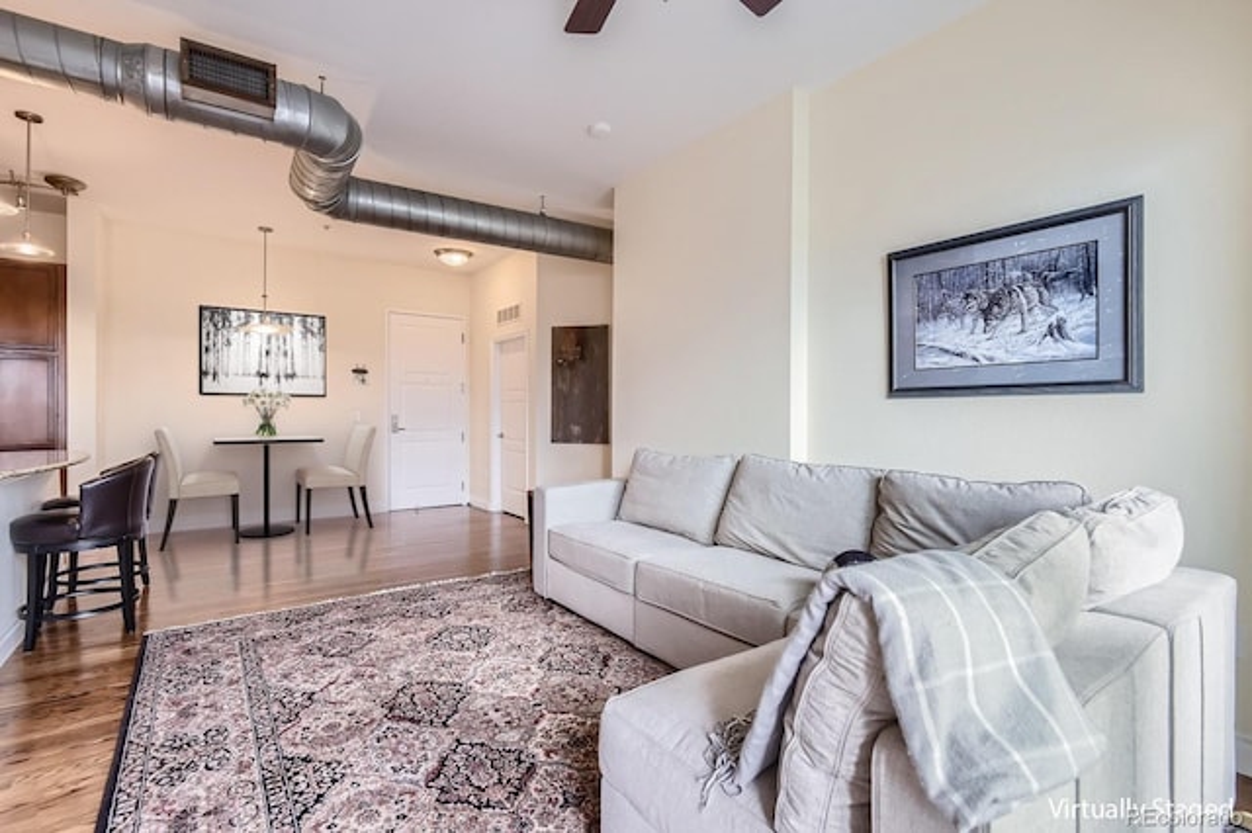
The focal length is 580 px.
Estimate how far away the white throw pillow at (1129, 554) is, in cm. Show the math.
Edge pixels: (1174, 498), (1087, 607)
Physical size ≈ 33.3 cm
Size in the image = √((1174 − 1087)² + (607 − 498)²) = 139 px
Depth = focal length × physical size / size in the image = 580 × 33.3 / 139 = 138.9 cm
